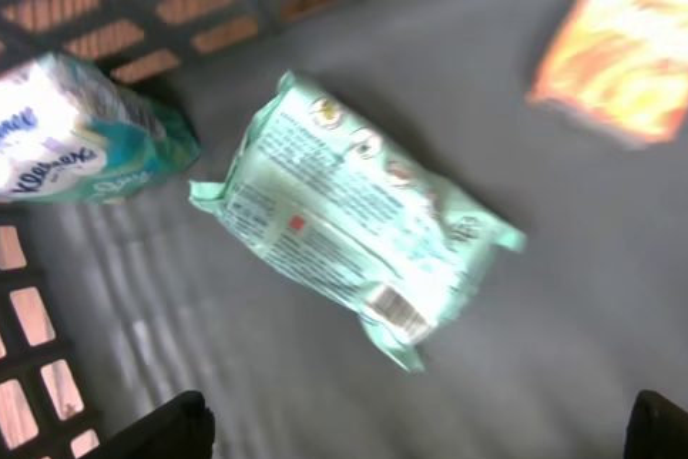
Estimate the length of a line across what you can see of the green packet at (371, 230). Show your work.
Actual span ≈ 11.6 cm
Opposite edges: (247, 135), (465, 302)
Span in the image = √((465 - 247)² + (302 - 135)²) = 275 px
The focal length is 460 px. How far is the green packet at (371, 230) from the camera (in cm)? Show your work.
Depth = focal length · actual span / span in the image = 460 · 11.6 / 275 = 19.4 cm
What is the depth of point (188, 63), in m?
0.200
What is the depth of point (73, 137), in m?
0.151
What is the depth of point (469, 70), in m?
0.208
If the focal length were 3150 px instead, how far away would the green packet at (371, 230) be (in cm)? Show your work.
Depth = focal length · actual span / span in the image = 3150 · 11.6 / 275 = 132.9 cm
